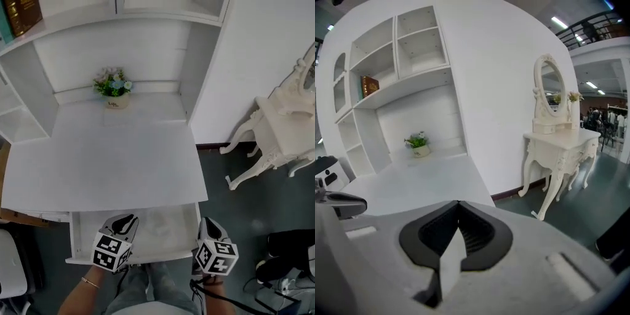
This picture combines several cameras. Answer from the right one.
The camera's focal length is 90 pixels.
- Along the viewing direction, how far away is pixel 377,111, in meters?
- It's about 0.500 m away.
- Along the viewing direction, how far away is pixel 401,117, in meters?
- It's about 0.580 m away.
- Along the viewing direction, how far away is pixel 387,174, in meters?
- It's about 0.454 m away.
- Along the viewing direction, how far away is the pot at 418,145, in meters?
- It's about 0.585 m away.
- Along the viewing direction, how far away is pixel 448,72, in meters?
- It's about 0.401 m away.
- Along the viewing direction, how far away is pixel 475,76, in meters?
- It's about 0.592 m away.
